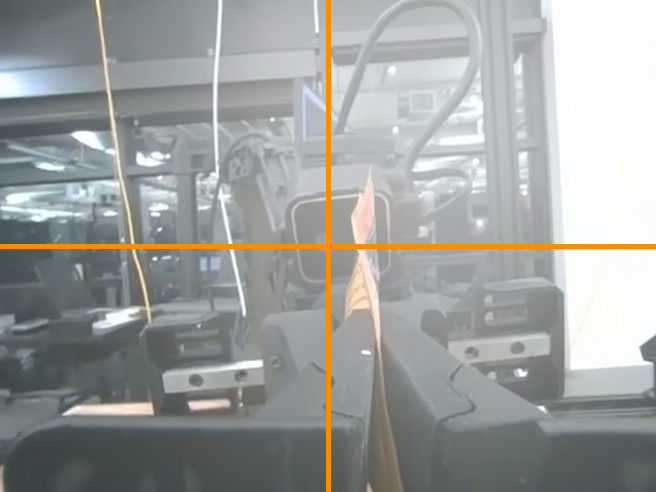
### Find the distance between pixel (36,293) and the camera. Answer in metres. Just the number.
2.02

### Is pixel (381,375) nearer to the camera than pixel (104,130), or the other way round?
pixel (381,375)

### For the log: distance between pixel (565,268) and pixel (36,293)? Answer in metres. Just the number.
2.88

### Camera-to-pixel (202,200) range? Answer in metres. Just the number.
1.12

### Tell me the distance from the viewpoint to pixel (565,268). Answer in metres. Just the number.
2.69

